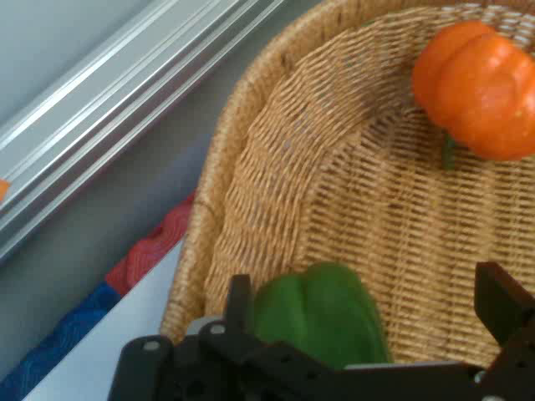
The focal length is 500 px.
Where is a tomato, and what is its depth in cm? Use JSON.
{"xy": [481, 88], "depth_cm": 24.7}
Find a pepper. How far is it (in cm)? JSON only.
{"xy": [327, 313], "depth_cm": 22.0}
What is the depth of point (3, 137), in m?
0.426
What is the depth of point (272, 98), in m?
0.279
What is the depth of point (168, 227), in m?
0.660
